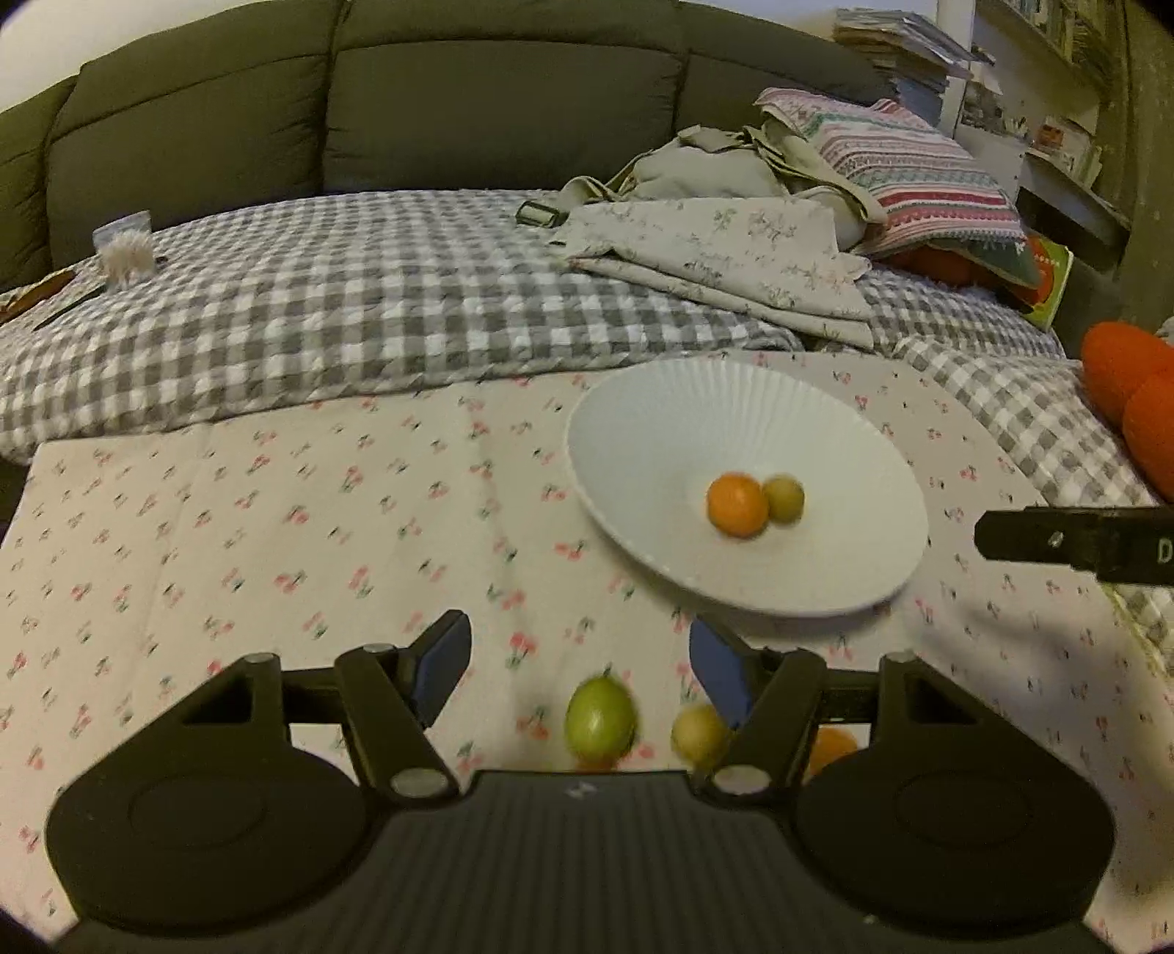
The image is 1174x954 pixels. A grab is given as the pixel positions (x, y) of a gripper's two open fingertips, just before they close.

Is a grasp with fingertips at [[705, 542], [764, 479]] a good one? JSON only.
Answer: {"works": true}

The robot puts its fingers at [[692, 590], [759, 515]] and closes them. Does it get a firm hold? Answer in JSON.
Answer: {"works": false, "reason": "finger_hits_object"}

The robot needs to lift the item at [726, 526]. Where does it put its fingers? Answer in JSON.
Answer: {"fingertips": [[704, 487], [748, 556]]}

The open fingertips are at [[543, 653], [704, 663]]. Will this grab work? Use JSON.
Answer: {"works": false, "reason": "misses"}

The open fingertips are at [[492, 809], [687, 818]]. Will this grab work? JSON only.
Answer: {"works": false, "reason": "misses"}

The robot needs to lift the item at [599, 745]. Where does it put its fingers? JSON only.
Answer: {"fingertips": [[541, 711], [657, 738]]}

